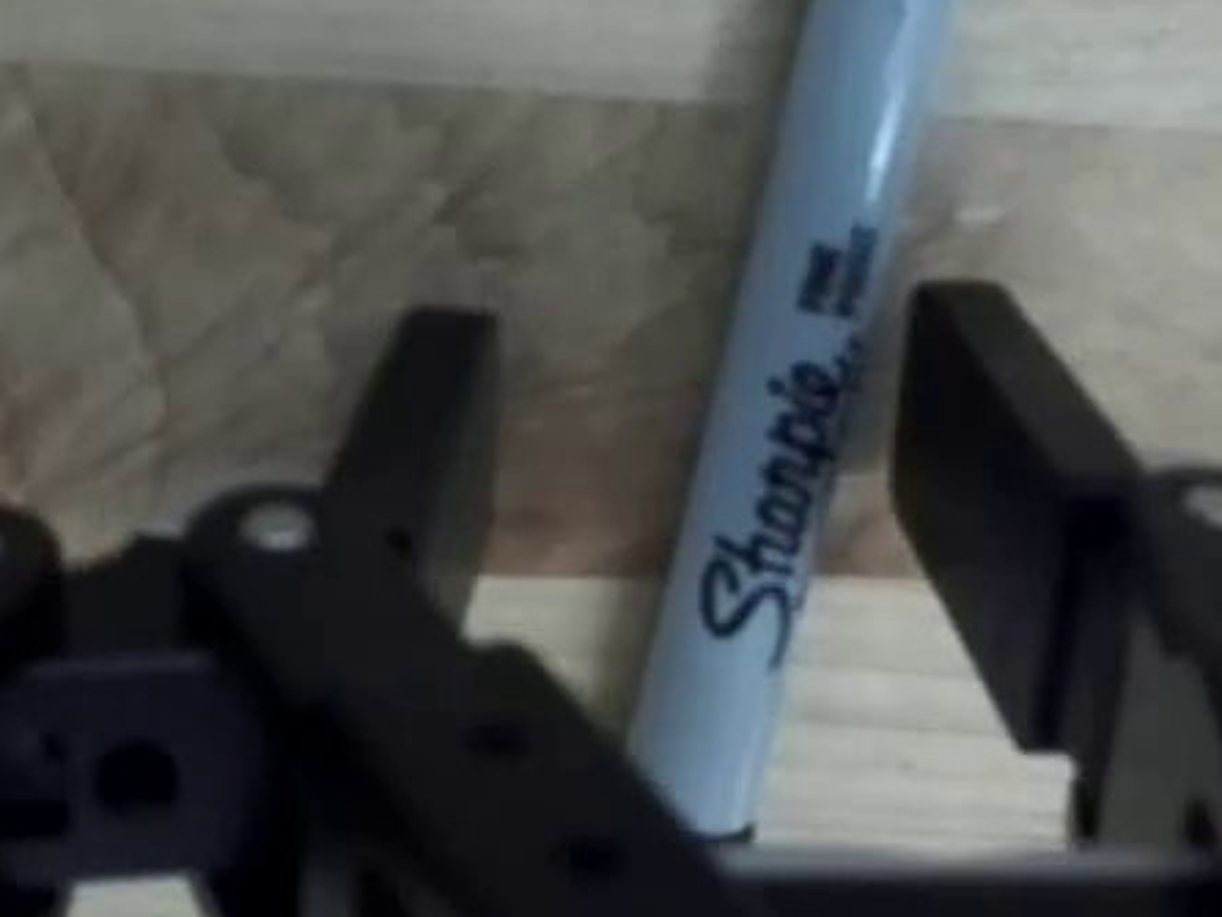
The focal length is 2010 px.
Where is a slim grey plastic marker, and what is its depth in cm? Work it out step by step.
Position in the image: (805, 317)
Edges: (733, 303), (867, 335)
Size in pixels = √((867 − 733)² + (335 − 303)²) = 138 px
True size ≈ 1.1 cm
Distance = focal length × true size / size in pixels = 2010 × 1.1 / 138 = 16.0 cm
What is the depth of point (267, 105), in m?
0.159
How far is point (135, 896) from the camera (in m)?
0.118
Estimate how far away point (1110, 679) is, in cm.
13.2
